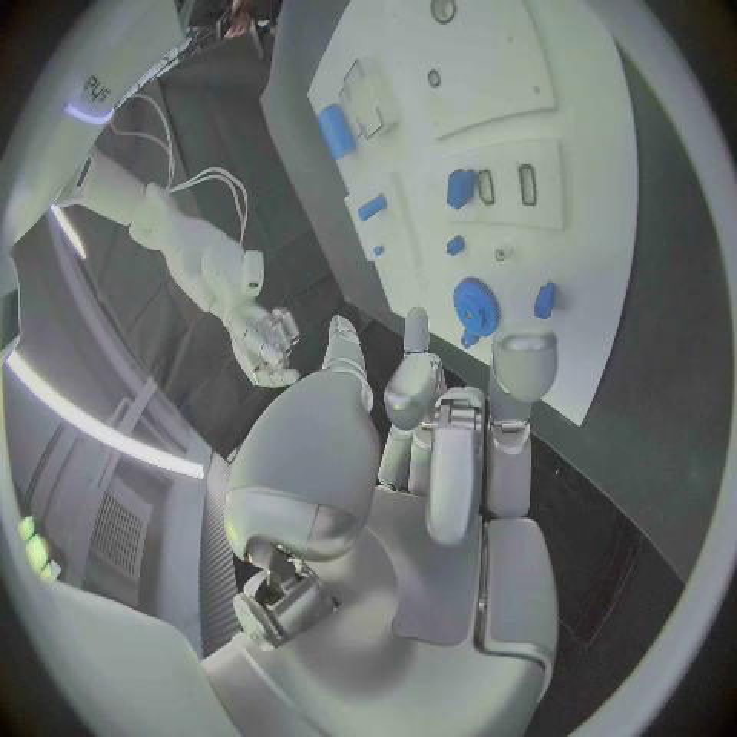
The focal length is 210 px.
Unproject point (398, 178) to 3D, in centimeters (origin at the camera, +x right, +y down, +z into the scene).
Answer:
(3.2, -18.0, 20.4)

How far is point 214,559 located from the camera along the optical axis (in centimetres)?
83.6

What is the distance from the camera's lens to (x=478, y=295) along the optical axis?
0.668ft

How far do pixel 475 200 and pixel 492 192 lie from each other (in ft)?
0.07

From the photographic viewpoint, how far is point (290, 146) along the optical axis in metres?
0.39

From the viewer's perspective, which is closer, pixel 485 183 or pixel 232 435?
pixel 485 183

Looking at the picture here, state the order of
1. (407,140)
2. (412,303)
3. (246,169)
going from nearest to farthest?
1. (407,140)
2. (412,303)
3. (246,169)

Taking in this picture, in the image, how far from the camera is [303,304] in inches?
45.38

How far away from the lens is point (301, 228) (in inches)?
38.73

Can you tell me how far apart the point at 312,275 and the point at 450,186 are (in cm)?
110.9

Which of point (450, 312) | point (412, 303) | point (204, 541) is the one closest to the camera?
point (450, 312)

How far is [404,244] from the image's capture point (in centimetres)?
26.2

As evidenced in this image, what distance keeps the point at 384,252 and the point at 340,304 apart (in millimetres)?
991

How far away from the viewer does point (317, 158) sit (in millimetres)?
339

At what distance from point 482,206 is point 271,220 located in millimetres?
1082

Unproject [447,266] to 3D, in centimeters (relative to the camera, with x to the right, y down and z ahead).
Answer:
(9.4, -10.2, 23.3)

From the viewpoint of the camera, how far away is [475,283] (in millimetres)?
202

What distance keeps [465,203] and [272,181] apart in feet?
3.58

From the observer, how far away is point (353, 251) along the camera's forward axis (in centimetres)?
46.5

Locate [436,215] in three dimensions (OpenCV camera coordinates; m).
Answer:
(0.071, -0.133, 0.194)

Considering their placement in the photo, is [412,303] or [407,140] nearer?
[407,140]

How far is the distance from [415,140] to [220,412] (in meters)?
1.38

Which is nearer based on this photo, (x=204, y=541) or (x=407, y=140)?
(x=407, y=140)
